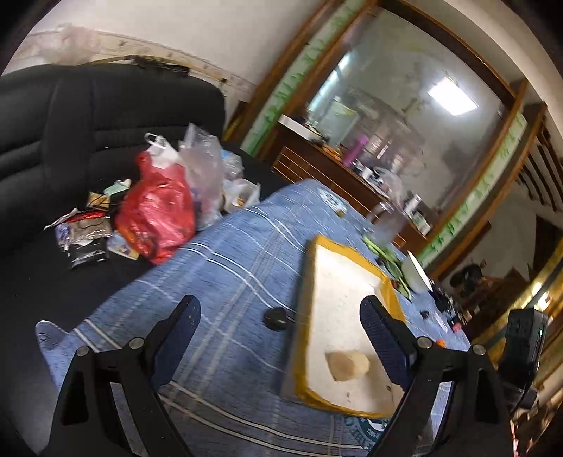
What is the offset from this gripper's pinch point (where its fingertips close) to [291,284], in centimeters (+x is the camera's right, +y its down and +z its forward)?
(1.6, 3.2, 16.5)

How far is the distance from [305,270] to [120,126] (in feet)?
2.561

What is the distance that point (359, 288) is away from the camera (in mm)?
394

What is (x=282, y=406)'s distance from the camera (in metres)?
0.151

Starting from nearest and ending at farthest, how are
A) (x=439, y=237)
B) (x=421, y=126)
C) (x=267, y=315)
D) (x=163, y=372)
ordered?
(x=163, y=372)
(x=267, y=315)
(x=421, y=126)
(x=439, y=237)

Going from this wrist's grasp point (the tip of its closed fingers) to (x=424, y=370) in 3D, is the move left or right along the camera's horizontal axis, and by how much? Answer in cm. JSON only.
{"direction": "right", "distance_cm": 5.0}

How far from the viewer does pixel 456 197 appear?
1.045 m

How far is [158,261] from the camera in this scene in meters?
0.517

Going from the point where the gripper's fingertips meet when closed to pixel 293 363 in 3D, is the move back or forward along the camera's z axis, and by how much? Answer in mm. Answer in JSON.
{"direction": "forward", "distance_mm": 52}

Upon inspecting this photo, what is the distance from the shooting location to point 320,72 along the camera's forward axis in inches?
41.77

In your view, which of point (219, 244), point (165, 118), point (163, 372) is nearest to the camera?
point (163, 372)

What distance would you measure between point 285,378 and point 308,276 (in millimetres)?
146

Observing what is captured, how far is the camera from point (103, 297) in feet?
1.215

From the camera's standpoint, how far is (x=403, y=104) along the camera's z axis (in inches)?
41.11

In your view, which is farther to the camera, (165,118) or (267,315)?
(165,118)

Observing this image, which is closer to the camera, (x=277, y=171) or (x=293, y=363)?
(x=293, y=363)

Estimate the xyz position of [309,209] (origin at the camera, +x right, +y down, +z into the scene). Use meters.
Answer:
(0.071, -0.066, 0.522)

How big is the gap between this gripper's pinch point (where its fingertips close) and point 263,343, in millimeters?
102

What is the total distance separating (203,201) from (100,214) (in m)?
0.348

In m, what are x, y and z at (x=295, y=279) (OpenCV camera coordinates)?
(0.021, 0.062, 0.307)

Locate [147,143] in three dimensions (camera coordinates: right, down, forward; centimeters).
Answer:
(-51.6, -36.1, 67.0)

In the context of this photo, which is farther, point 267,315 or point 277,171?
point 277,171

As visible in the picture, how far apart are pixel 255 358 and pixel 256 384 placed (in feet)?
0.087

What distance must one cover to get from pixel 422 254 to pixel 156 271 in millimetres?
1666

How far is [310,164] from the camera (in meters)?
1.254

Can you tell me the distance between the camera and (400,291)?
1.626 feet

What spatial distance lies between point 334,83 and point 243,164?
2.884 feet
